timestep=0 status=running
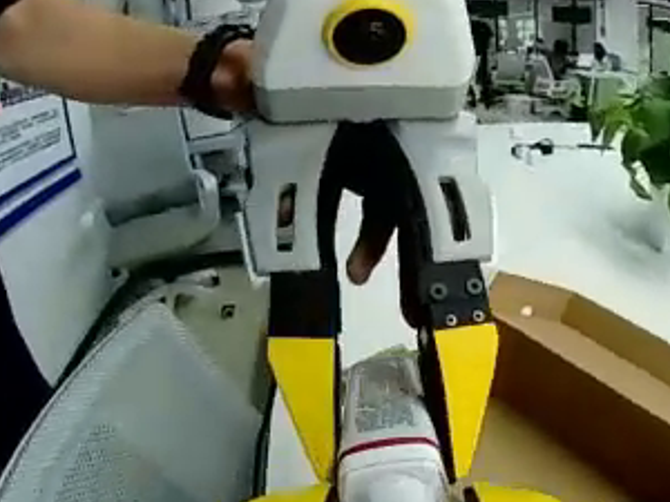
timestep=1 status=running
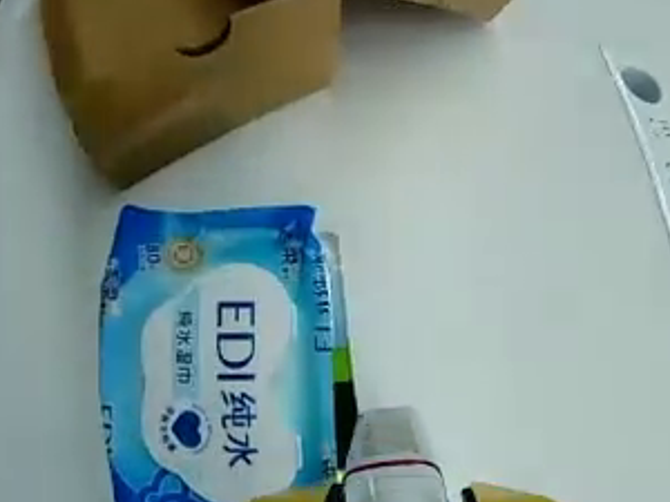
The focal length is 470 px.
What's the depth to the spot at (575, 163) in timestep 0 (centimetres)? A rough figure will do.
Seen from the camera, the spot at (575, 163) in timestep 0 lies at a depth of 118 cm.

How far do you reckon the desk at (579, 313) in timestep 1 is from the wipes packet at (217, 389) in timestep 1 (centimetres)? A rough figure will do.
The distance separating the desk at (579, 313) in timestep 1 and the wipes packet at (217, 389) in timestep 1 is roughly 21 cm.

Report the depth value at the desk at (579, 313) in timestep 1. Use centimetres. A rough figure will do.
The z-distance from the camera to the desk at (579, 313) in timestep 1 is 26 cm.

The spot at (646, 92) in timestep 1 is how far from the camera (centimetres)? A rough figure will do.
The distance between the camera and the spot at (646, 92) in timestep 1 comes out to 32 cm.

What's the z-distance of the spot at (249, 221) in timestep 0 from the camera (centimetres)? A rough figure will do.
The spot at (249, 221) in timestep 0 lies at roughly 16 cm from the camera.

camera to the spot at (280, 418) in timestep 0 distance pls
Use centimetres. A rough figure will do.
From the lens, the spot at (280, 418) in timestep 0 is about 45 cm away.

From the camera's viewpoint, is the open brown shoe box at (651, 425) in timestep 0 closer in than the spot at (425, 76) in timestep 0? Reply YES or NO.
NO.

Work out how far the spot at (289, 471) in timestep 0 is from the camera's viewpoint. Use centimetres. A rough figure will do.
The camera is separated from the spot at (289, 471) in timestep 0 by 38 cm.

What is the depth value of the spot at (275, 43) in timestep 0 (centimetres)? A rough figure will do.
The spot at (275, 43) in timestep 0 lies at roughly 14 cm from the camera.

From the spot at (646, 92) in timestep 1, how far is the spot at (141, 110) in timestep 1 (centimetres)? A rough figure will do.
The actual distance between the spot at (646, 92) in timestep 1 and the spot at (141, 110) in timestep 1 is close to 38 cm.

